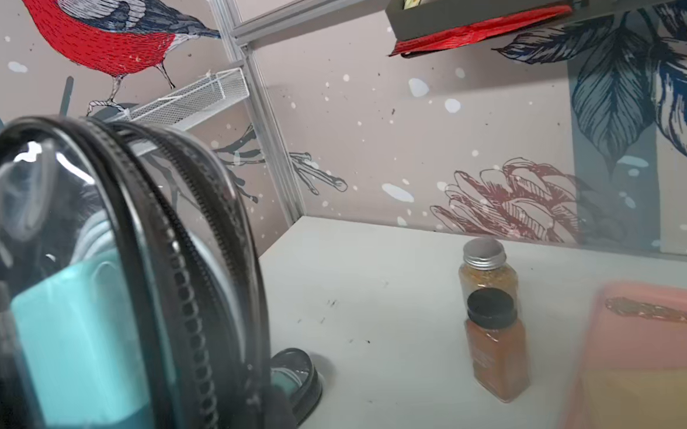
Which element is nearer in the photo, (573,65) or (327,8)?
(573,65)

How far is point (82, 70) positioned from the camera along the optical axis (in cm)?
55.7

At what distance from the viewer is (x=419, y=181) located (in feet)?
2.54

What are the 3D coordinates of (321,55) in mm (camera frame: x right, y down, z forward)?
(-46, -283, 737)

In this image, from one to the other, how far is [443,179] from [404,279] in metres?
0.19

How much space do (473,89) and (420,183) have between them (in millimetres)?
188

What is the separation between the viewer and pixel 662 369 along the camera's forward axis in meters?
0.47

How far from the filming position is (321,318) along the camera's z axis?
64.3cm

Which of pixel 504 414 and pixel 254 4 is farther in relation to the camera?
pixel 254 4

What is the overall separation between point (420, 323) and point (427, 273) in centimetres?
10.1

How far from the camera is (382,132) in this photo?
762mm

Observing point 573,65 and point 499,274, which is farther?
point 573,65

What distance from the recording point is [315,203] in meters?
0.95

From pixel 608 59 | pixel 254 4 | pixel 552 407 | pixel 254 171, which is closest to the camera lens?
pixel 552 407

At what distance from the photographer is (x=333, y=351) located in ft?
1.91

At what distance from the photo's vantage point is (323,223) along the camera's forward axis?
2.897ft

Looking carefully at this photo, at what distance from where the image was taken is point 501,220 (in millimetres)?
731

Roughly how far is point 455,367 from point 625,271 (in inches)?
9.98

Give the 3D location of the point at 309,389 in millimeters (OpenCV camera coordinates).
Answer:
(-47, 199, 502)

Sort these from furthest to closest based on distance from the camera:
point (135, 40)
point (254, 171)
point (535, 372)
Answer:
point (254, 171) > point (135, 40) > point (535, 372)

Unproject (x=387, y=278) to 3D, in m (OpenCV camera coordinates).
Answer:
(0.064, 0.096, 0.685)

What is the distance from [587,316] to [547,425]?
151 mm

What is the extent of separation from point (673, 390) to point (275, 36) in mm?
717
